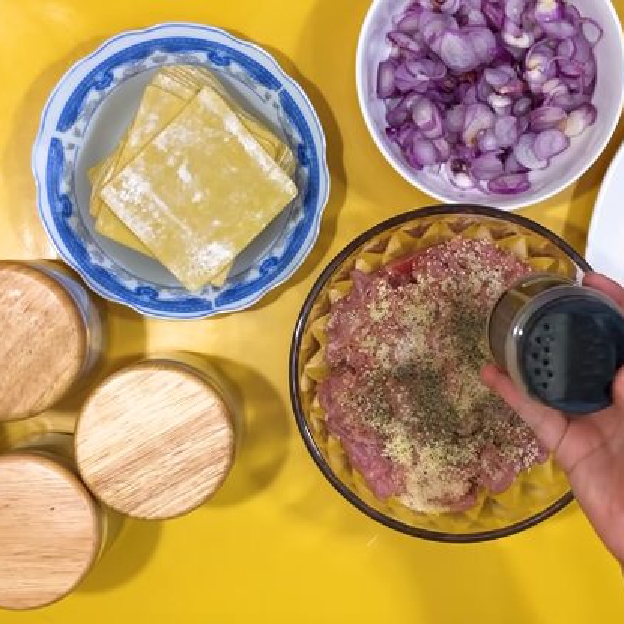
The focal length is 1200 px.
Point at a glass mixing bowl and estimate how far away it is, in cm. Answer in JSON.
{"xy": [315, 369], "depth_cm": 74.7}
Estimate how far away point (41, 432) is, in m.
0.806
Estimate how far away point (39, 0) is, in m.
0.792
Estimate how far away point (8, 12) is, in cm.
79.3
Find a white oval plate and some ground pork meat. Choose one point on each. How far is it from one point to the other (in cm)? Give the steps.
White oval plate: at (611, 235), depth ≈ 78.4 cm
Ground pork meat: at (426, 379), depth ≈ 71.8 cm
Offset in the image plane ≈ 15.1 cm
Depth offset = 78.4 − 71.8 = 6.6 cm
Straight-line distance = √(offset in the image plane² + depth offset²) = √(15.1² + 6.6²) = 16.5 cm
